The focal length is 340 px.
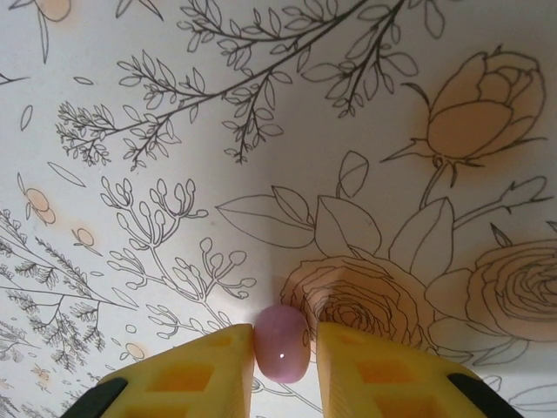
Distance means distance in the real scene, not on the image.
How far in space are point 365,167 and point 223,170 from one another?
0.033 meters

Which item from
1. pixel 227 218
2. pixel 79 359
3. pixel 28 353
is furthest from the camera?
pixel 28 353

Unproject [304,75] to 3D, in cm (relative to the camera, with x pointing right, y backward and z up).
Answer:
(0.4, -6.5, 2.5)

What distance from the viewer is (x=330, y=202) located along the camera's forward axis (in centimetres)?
7.5

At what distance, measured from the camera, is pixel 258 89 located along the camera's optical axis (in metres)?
0.069

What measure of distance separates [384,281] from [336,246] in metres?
0.014

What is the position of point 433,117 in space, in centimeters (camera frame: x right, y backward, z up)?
(2.7, -6.0, 1.6)

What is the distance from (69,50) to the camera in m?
0.081

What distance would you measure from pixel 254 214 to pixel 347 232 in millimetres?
23

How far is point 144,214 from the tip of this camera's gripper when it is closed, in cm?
5.3

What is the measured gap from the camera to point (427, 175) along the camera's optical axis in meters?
0.065

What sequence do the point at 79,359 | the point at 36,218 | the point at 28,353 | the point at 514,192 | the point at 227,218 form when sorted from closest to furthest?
the point at 514,192 → the point at 227,218 → the point at 36,218 → the point at 79,359 → the point at 28,353

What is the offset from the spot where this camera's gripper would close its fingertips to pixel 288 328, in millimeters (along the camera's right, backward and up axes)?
(1, 6, 5)

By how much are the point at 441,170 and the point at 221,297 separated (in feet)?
0.234

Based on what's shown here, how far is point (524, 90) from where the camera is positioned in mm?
54

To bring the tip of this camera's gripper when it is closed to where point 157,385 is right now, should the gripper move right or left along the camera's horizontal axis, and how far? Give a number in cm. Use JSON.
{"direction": "left", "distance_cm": 2.4}

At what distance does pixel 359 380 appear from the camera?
0.203ft

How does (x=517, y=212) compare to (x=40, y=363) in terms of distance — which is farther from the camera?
(x=40, y=363)

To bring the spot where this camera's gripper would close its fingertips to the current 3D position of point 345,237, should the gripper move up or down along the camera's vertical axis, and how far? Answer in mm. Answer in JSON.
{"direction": "up", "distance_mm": 29}

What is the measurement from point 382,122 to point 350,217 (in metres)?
0.022

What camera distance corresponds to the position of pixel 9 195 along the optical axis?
0.119m

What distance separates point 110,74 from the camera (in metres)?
0.080

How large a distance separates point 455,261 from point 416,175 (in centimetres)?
2.1

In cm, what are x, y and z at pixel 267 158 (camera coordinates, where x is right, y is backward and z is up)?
(-0.3, -7.6, 1.1)

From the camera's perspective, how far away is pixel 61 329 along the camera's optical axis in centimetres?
15.4

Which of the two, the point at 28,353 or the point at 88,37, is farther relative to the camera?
the point at 28,353

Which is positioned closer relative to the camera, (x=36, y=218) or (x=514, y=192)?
(x=514, y=192)
